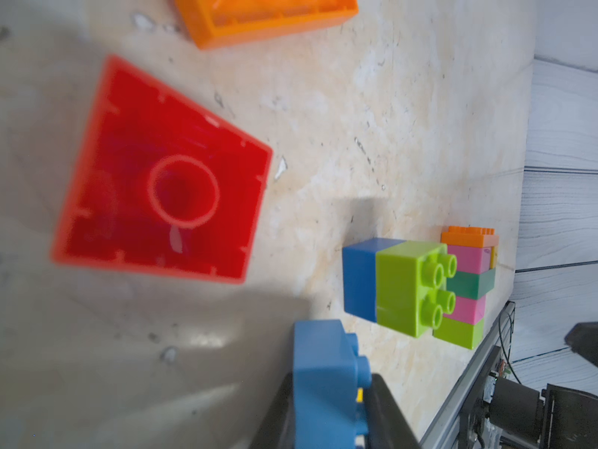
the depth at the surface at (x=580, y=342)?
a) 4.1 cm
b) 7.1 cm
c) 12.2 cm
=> c)
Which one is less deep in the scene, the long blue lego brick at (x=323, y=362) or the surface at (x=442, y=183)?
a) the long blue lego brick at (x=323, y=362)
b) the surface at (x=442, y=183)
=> a)
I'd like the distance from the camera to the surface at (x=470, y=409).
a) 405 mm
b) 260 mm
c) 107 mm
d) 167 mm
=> b)
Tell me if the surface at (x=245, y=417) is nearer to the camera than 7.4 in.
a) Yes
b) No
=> a)
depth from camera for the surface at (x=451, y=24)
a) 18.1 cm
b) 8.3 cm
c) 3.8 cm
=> a)
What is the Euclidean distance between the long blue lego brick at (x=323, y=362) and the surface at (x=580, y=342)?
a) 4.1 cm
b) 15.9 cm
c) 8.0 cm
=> b)
